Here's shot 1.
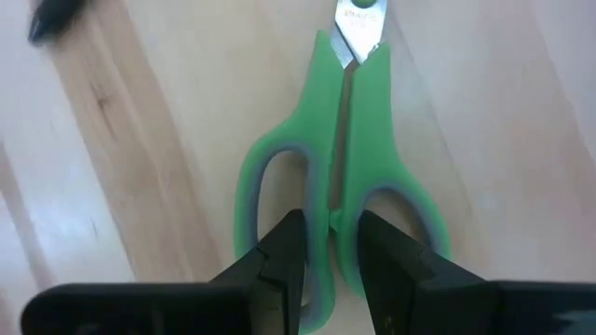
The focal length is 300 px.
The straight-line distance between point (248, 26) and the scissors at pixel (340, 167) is 6.7 cm.
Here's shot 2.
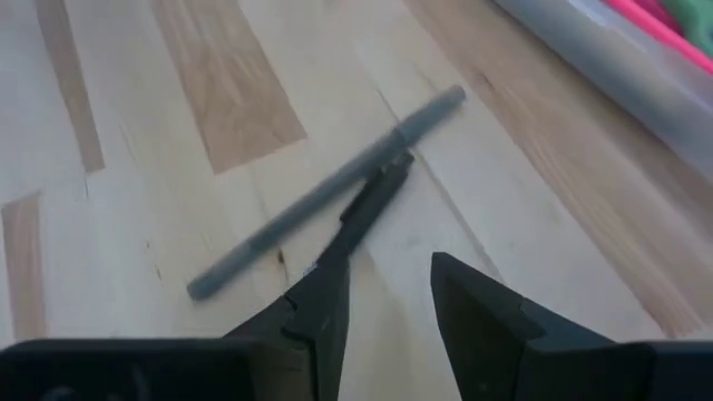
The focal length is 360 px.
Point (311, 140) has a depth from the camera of 17.1 cm.
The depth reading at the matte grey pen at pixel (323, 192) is 15.7 cm.
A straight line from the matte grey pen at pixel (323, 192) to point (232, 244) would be 4.4 cm long.
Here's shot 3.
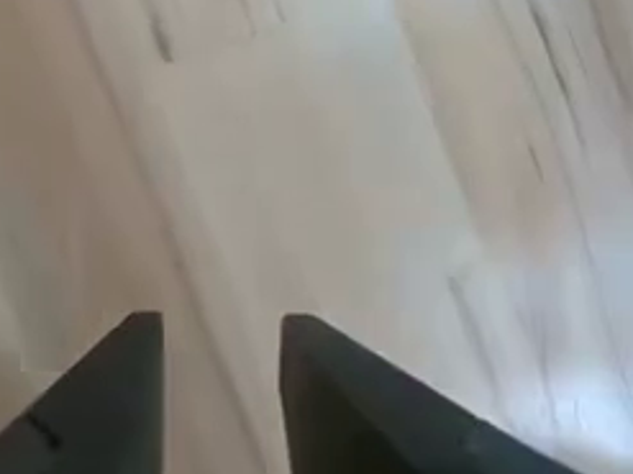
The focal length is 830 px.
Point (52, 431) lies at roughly 6.9 cm from the camera.
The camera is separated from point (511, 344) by 22.5 cm.
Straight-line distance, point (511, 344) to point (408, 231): 4.9 cm.
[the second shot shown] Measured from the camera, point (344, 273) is 9.0 cm away.
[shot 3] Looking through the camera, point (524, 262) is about 23.8 cm away.
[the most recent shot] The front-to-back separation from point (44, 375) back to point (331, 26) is 6.8 cm.
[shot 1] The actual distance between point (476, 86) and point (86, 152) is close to 15.6 cm.
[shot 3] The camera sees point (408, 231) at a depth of 19.7 cm.
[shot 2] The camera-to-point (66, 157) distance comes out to 16.7 cm.
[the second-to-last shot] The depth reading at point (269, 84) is 18.6 cm.
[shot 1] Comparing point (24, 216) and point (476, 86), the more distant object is point (24, 216).
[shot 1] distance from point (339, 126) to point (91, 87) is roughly 10.5 cm
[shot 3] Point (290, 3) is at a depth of 17.7 cm.
